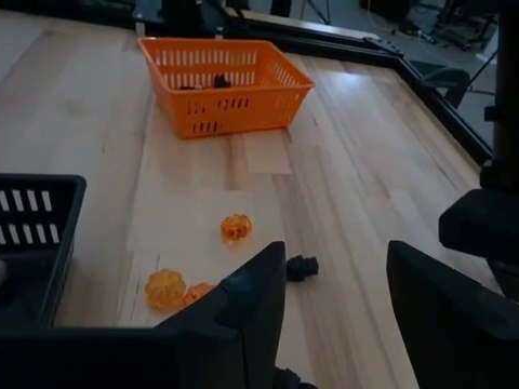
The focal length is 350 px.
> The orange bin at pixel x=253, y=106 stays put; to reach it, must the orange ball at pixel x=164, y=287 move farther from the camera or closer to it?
farther
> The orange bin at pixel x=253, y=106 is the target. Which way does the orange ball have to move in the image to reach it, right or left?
right
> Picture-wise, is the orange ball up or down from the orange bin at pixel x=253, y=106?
down
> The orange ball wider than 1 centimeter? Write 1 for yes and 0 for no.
1
